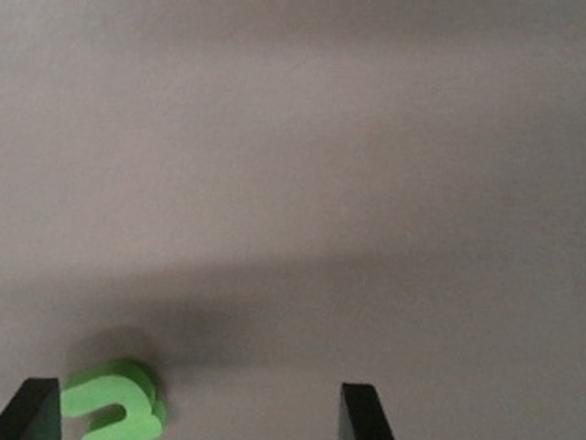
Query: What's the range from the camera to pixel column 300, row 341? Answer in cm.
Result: About 20.1 centimetres from the camera.
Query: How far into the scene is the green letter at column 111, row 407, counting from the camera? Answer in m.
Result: Depth: 0.206 metres.
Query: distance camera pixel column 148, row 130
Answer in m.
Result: Somewhere near 0.177 metres.
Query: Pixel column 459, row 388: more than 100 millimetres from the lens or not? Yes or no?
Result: yes
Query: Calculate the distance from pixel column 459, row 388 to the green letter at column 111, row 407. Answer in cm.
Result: Around 9.7 centimetres.
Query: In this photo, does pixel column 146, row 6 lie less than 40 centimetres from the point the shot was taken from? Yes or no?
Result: yes
